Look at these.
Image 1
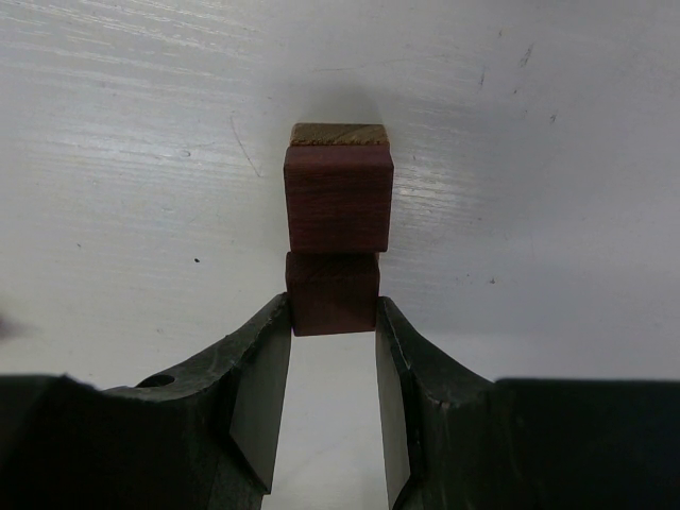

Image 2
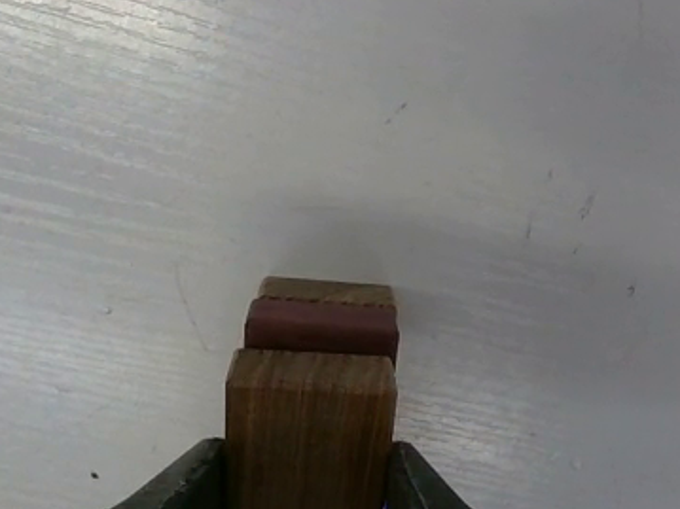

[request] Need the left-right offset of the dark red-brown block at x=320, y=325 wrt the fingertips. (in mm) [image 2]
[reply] right: 3 mm
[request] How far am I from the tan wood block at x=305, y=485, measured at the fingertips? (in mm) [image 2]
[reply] 9 mm
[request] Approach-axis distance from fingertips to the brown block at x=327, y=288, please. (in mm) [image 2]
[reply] 35 mm
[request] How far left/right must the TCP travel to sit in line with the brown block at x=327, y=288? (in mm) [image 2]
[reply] right: 4 mm
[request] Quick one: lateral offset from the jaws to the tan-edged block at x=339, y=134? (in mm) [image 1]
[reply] right: 3 mm
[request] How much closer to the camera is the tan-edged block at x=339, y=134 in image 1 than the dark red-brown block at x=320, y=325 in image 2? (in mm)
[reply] 20 mm
